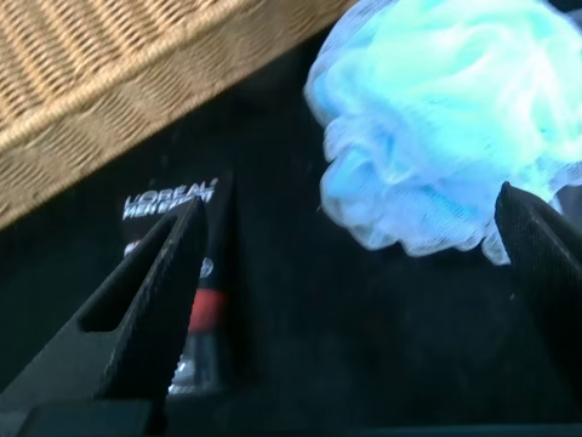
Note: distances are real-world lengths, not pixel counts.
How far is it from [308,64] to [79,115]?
0.140 m

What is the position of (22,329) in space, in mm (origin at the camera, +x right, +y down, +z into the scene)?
(-162, 67, 249)

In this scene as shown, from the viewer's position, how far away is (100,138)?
237 millimetres

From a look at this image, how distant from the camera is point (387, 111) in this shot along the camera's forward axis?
0.162m

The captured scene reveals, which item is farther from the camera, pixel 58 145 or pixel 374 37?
pixel 58 145

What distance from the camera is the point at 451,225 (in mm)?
174

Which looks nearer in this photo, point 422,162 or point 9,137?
point 422,162

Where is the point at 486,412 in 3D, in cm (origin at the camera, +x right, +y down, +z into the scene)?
(11.2, 11.0, 21.4)

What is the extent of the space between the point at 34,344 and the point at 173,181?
0.128 metres

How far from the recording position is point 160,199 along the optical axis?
24.9cm

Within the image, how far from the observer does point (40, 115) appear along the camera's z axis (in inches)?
7.77

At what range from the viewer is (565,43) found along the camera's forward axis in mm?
149

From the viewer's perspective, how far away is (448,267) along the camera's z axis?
0.231 meters

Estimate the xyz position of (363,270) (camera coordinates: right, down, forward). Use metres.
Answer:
(0.044, 0.031, 0.236)

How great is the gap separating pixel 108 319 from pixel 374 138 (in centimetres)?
12.7

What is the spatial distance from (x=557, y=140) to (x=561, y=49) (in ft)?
0.119

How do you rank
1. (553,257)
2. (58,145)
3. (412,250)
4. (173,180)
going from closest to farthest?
(553,257), (412,250), (58,145), (173,180)

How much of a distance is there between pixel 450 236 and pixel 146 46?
0.174m

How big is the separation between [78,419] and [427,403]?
0.679ft

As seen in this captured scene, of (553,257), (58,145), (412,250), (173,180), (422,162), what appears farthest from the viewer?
(173,180)

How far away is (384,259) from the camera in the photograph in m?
0.236

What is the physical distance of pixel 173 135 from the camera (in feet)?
0.854

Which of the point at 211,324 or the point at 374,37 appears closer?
the point at 374,37
